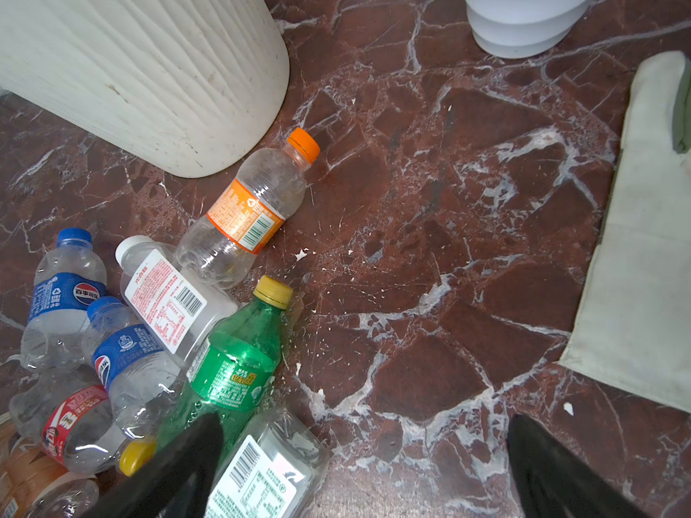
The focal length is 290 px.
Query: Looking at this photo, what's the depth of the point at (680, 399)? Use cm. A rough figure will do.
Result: 17 centimetres
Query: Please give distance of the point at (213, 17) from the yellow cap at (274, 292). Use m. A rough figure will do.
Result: 0.22 metres
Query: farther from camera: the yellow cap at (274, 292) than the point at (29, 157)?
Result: Nope
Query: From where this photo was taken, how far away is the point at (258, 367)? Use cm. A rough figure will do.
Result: 23 centimetres
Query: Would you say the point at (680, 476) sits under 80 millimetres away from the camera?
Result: Nope
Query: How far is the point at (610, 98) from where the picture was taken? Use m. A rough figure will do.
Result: 0.23 metres
